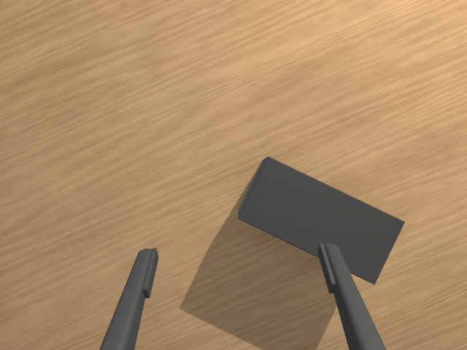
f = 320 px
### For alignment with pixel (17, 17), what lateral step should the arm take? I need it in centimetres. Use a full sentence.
The horizontal offset in the image from the tool tip to pixel (17, 17) is 23 centimetres to the left.

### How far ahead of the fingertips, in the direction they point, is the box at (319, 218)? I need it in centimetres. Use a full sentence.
Along the gripper's pointing direction, the box at (319, 218) lies ahead of the fingertips by 12 centimetres.

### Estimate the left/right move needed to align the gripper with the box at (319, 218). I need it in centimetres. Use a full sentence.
Lining my fingers up with the box at (319, 218) takes a sideways move of 7 centimetres to the right.

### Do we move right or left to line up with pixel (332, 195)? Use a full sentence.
From the hand's current position, pixel (332, 195) is to the right.

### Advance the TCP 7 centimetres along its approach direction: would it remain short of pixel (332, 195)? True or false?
True.

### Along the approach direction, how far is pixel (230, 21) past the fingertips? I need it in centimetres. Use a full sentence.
The approach-axis offset between the TCP and pixel (230, 21) is 29 centimetres.

